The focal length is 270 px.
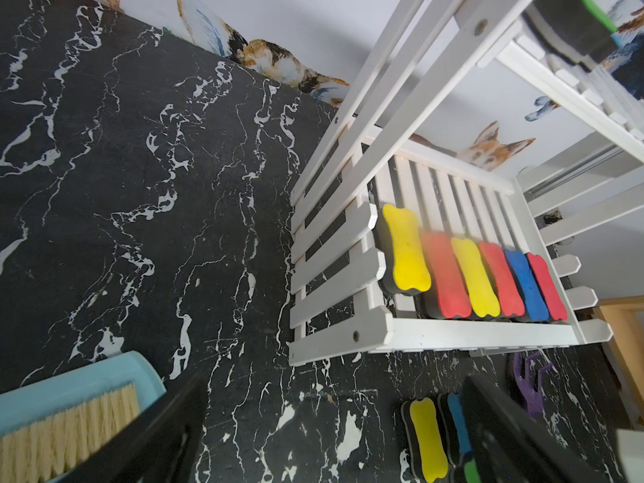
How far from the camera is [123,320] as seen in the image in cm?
24.9

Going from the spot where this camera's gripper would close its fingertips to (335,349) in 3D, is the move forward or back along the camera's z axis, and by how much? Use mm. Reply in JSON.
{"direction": "forward", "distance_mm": 116}

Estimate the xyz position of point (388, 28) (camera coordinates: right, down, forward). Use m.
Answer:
(0.053, -0.157, 0.207)

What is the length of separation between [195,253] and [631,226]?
893mm

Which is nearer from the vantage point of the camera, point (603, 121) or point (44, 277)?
point (603, 121)

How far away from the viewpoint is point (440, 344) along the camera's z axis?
8.03 inches

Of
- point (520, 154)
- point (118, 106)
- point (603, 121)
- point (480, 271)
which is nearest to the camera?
point (603, 121)

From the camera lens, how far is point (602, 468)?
42.3 cm

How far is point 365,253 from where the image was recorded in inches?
7.45

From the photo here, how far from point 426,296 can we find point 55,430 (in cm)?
28.4

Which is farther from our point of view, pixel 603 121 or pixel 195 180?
pixel 195 180

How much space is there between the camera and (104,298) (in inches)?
9.86

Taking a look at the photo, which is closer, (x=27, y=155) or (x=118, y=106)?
(x=27, y=155)

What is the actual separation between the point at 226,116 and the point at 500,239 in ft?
1.305

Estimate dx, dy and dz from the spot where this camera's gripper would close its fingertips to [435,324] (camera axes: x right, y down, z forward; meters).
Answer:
(0.084, 0.012, 0.113)

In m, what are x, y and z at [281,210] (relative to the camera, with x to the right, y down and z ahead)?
(-0.053, -0.039, 0.362)

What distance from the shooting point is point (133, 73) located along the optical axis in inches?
13.82

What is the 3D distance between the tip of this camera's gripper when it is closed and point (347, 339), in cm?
10.3

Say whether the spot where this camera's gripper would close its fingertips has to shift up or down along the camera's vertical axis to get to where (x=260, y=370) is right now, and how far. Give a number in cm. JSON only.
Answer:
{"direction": "down", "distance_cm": 7.3}

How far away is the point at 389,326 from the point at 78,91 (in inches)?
15.86

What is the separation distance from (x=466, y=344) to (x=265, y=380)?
19.1cm

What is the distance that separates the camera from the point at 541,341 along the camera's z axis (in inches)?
10.06

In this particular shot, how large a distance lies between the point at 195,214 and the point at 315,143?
223 millimetres

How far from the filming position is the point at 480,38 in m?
0.124

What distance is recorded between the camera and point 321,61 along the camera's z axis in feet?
1.516

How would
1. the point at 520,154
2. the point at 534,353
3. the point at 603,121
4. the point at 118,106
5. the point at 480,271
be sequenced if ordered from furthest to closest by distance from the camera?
1. the point at 520,154
2. the point at 534,353
3. the point at 118,106
4. the point at 480,271
5. the point at 603,121

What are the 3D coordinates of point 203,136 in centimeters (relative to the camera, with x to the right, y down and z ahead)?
(-15.2, -12.8, 35.7)
